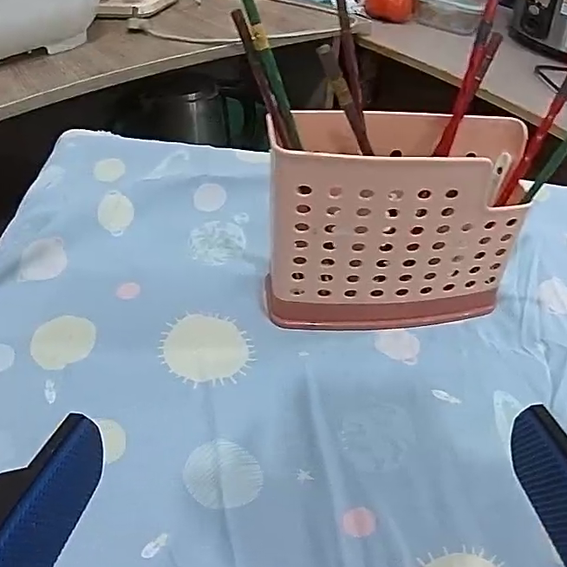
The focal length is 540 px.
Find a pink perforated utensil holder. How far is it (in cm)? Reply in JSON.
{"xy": [390, 239], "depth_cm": 34.8}
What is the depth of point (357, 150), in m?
0.37
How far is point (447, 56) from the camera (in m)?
0.84
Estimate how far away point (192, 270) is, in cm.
43.1
